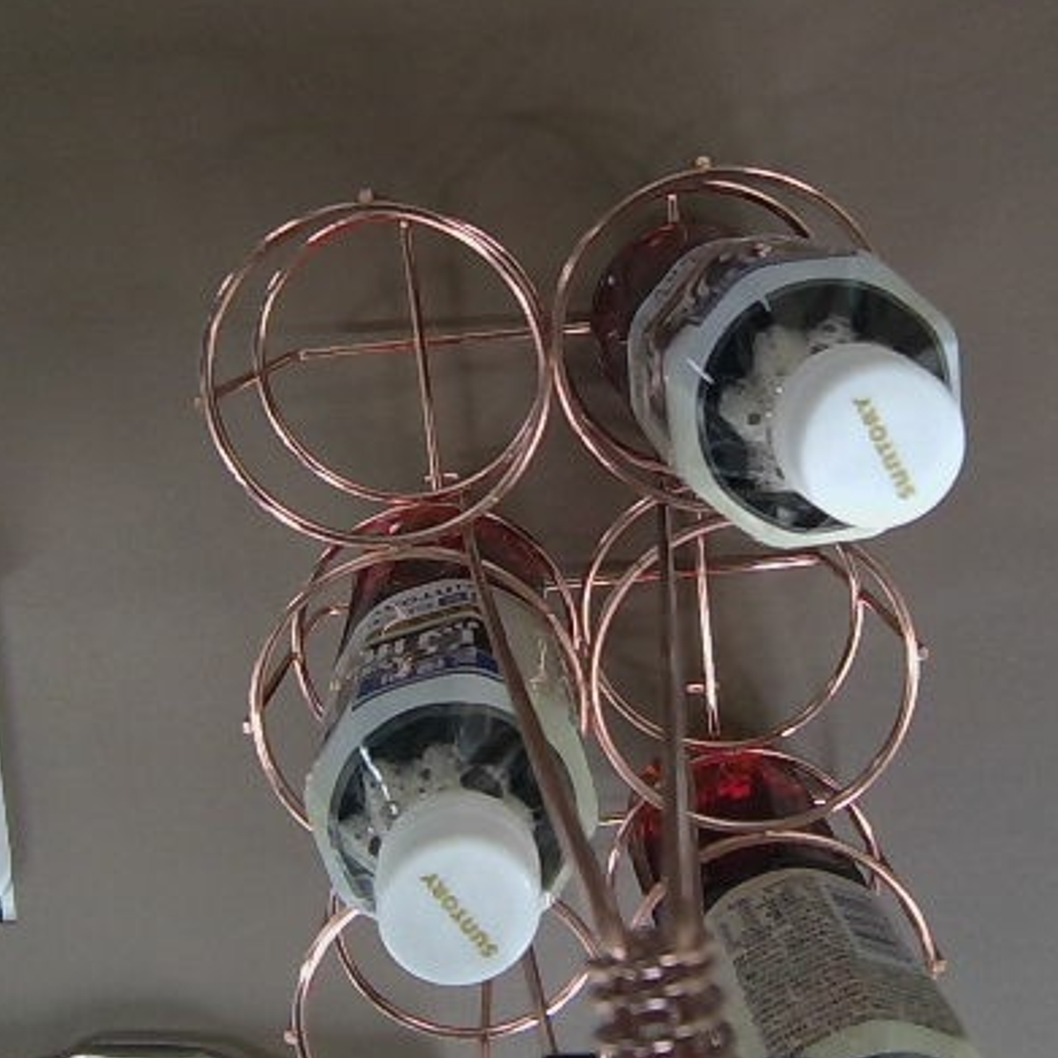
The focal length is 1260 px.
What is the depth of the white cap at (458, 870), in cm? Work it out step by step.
Real size: about 3.5 cm
Endpoints: (458, 791), (458, 983)
Apparent size = 983 - 791 = 192 px
Distance = focal length * real size / apparent size = 1260 * 3.5 / 192 = 23.0 cm
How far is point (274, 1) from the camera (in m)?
0.421
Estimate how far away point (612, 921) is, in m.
0.182
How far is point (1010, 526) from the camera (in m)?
0.433
